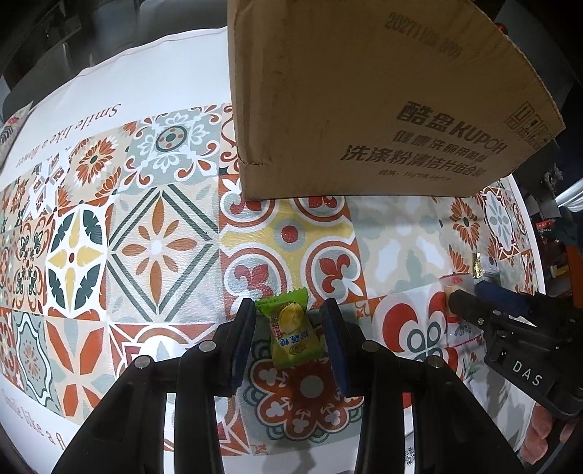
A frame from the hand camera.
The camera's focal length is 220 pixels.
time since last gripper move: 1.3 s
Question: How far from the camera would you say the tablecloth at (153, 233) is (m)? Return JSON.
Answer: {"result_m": 0.135}

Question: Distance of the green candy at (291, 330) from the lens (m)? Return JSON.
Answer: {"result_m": 0.117}

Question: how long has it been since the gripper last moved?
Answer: it's been 1.3 s since the gripper last moved.

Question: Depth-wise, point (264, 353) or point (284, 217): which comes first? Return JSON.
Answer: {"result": "point (264, 353)"}

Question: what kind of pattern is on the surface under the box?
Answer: it's a patchwork of tile-like squares with flowers, leaves and geometric shapes.

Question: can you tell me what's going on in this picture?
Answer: a black gripper is positioned around a small green wrapped item on a patterned cloth, with a cardboard box behind it and a hand at the lower right.

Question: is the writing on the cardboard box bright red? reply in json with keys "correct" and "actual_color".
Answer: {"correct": false, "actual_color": "black"}

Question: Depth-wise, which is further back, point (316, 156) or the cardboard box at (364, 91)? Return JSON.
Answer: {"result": "point (316, 156)"}

